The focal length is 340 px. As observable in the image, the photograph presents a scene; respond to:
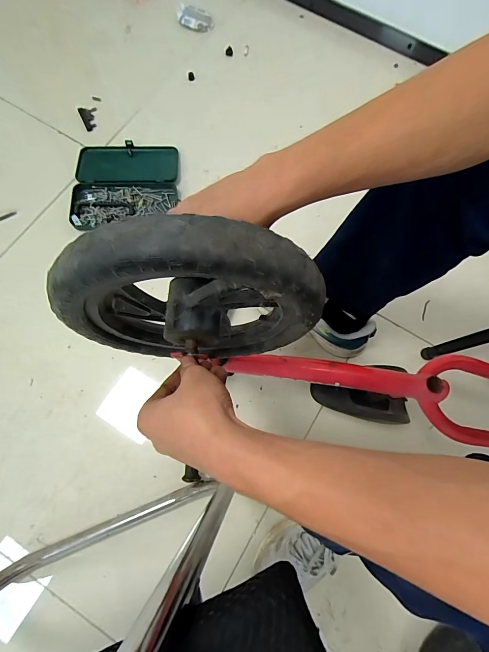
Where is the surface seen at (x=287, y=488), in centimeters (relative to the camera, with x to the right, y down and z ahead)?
(2.5, 9.5, 19.6)

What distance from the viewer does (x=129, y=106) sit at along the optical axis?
92.5 cm

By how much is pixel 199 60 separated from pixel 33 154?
1.698ft

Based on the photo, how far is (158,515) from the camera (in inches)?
25.06

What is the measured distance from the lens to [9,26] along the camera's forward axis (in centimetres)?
92.7

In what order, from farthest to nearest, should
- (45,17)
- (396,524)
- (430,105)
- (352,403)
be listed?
1. (45,17)
2. (352,403)
3. (430,105)
4. (396,524)

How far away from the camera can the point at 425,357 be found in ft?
2.454

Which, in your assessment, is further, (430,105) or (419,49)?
(419,49)

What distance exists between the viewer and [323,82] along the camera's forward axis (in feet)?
3.189

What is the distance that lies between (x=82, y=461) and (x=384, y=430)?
61.3 cm

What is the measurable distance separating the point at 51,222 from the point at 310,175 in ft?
2.298

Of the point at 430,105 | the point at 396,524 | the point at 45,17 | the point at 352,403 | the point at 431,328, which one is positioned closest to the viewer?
the point at 396,524

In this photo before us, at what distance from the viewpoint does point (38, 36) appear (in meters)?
0.900

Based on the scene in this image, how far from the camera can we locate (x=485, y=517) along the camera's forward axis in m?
0.160

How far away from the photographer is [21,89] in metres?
0.874

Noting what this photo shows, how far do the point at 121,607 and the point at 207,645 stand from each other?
20.52 inches

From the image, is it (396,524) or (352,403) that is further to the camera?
(352,403)

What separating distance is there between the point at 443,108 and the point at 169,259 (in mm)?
215

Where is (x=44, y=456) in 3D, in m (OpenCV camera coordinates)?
(-0.387, 0.251, 0.652)

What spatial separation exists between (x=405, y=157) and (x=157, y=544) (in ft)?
2.346

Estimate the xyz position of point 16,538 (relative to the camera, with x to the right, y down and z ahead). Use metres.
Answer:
(-0.417, 0.390, 0.619)

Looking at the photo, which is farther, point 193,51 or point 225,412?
point 193,51

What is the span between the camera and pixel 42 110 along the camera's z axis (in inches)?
34.12
